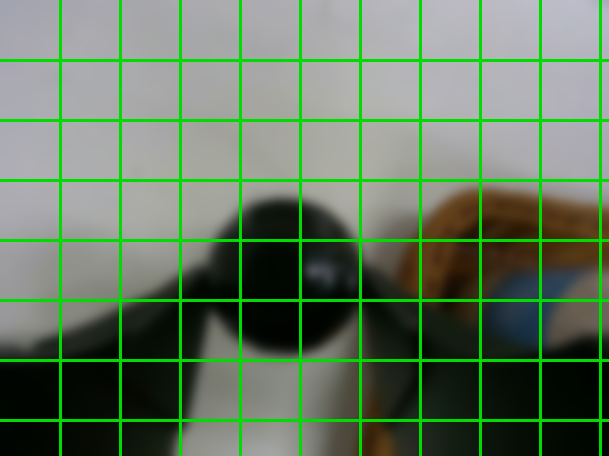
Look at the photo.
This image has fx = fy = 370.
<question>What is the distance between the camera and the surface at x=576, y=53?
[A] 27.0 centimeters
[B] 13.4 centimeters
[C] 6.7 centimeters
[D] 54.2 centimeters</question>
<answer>A</answer>
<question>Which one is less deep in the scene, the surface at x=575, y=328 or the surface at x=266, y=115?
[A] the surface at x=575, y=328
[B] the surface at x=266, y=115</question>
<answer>A</answer>
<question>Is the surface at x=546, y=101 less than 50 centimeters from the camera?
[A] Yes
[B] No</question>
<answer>A</answer>
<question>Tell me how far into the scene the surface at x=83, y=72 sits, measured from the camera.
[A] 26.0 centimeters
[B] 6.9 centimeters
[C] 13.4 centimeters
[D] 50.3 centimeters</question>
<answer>A</answer>
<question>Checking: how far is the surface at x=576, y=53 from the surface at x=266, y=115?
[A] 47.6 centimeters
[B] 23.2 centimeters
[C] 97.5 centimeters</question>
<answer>B</answer>
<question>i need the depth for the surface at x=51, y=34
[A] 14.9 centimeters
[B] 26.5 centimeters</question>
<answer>B</answer>
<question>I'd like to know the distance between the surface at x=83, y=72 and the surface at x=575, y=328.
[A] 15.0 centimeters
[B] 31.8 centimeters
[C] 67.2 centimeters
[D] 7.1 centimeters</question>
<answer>B</answer>
